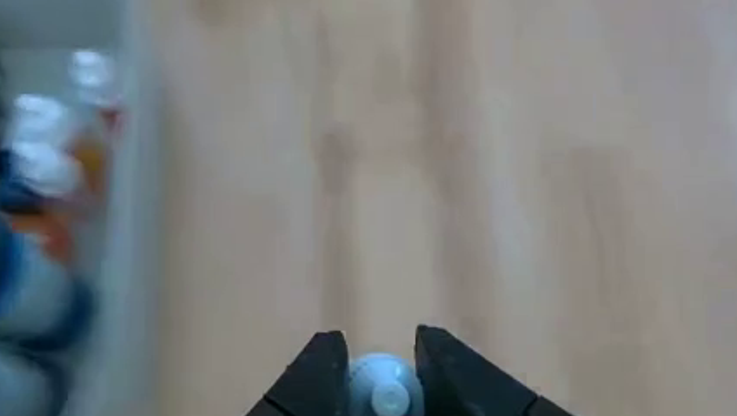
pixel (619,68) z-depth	11.5 in
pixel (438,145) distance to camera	10.4 in
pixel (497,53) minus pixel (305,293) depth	2.2 in
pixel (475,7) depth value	11.7 in
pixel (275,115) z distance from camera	10.3 in
